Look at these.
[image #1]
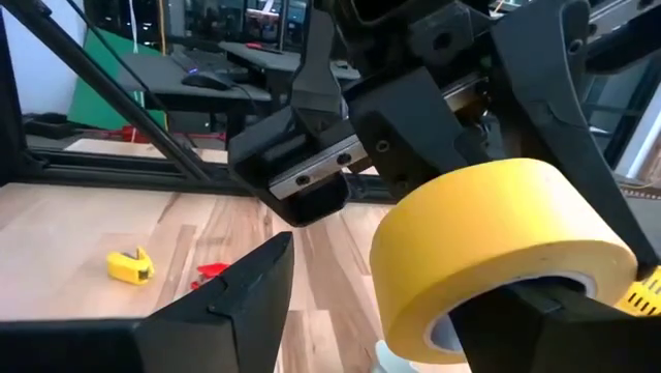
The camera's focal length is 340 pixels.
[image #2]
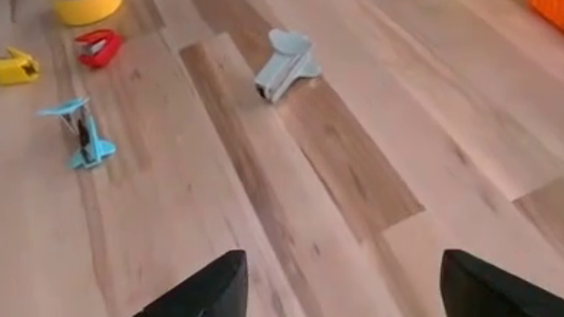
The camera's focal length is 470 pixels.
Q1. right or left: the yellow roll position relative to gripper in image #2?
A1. left

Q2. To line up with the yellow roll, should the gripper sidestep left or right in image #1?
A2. right

